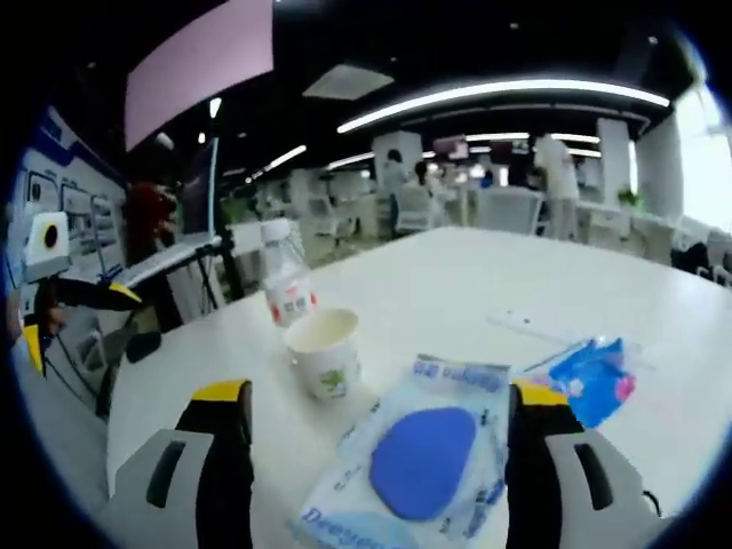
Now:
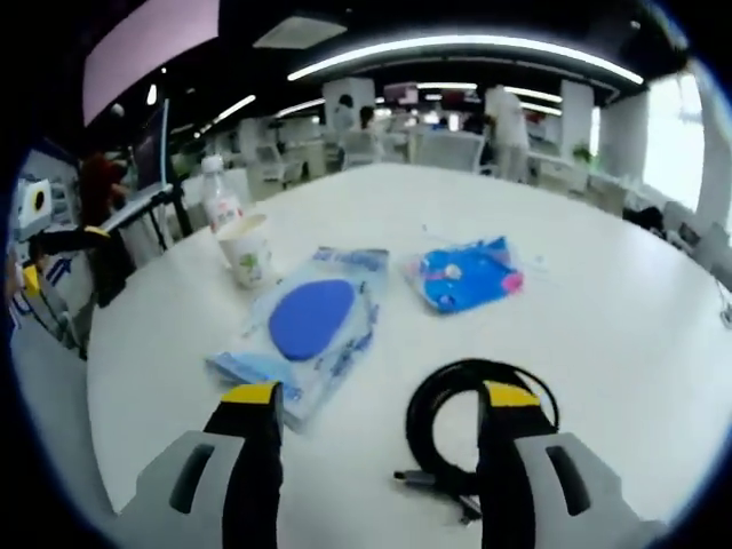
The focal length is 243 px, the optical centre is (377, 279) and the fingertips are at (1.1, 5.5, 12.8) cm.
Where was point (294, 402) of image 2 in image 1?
out of view
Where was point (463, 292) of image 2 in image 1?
[585, 409]
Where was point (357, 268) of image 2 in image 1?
[472, 388]
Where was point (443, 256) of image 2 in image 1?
[567, 369]
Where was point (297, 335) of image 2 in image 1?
[413, 488]
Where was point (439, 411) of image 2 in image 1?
out of view
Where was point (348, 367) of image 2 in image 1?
[481, 526]
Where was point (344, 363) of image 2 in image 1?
[478, 522]
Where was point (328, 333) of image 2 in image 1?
[451, 483]
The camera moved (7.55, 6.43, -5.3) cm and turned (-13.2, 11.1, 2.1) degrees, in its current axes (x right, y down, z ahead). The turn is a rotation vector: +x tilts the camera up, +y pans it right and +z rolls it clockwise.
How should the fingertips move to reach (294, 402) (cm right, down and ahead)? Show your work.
In image 1: out of view, so can't triangulate
Estimated depth ≈ 14.7 cm
Right of the camera ≈ -5.8 cm
Down from the camera ≈ 8.6 cm
Offset = (right, down, depth) - fingertips = (-5.8, 8.6, 14.7) - (1.1, 5.5, 12.8) = (-6.9, 3.1, 1.9) cm
Is that point where the fingertips would close? no
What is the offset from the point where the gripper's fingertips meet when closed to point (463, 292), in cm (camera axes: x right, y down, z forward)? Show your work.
In image 1: (585, 409)
Lens distortion: too large to triangulate
Estimated depth ≈ 25.1 cm
Right of the camera ≈ 9.3 cm
Down from the camera ≈ 1.4 cm
Offset = (right, down, depth) - fingertips = (9.3, 1.4, 25.1) - (1.1, 5.5, 12.8) = (8.2, -4.1, 12.3) cm
Is that point where the fingertips would close? no
